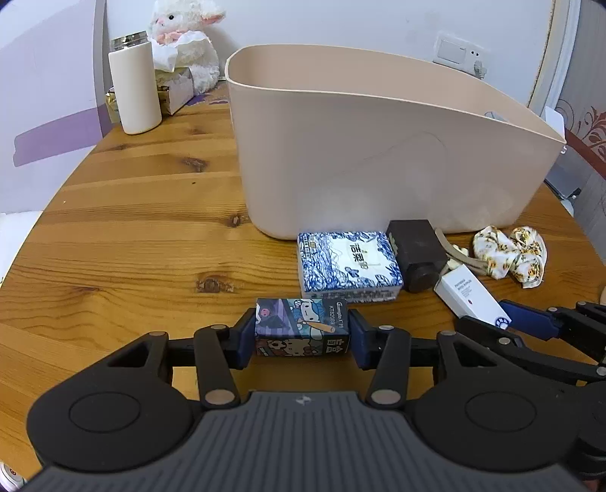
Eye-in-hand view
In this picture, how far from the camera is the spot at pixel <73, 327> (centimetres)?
14.3 centimetres
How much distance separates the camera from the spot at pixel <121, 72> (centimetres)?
26.0 centimetres
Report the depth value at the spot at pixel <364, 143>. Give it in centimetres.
14.0 centimetres
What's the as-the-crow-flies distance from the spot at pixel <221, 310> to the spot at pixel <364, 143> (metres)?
0.129 metres
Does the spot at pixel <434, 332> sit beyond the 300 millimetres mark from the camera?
nope
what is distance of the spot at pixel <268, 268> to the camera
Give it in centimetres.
19.3 centimetres
